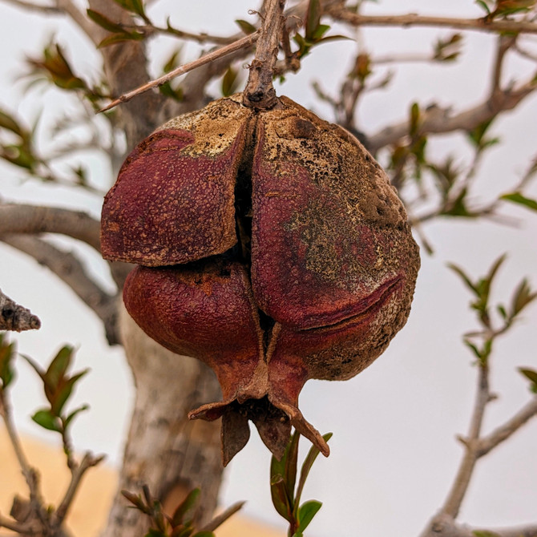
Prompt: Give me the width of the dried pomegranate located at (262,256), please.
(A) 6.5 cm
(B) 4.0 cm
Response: A

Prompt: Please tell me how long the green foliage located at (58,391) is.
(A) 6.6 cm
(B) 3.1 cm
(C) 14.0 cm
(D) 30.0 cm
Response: B

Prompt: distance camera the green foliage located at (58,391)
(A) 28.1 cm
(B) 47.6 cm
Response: A

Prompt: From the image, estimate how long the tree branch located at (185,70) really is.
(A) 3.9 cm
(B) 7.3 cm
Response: A

